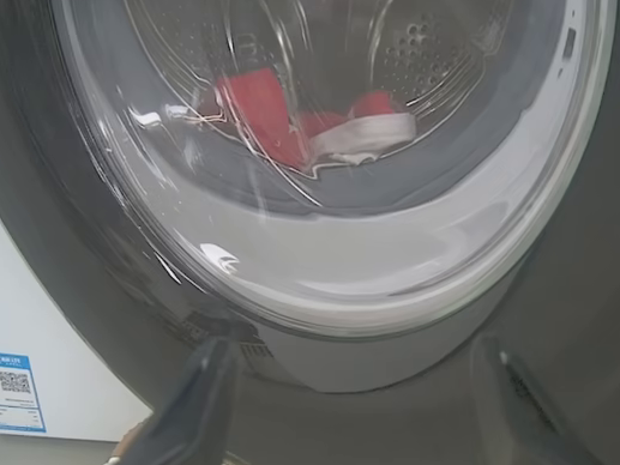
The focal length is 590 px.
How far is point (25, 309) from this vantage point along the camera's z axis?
0.498 metres

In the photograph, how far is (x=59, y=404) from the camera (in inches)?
22.09

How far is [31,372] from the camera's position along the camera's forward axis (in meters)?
0.538

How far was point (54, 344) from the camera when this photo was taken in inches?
20.43

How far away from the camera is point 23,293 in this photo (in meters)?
0.489

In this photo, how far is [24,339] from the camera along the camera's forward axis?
0.517 m

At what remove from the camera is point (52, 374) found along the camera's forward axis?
53.9cm
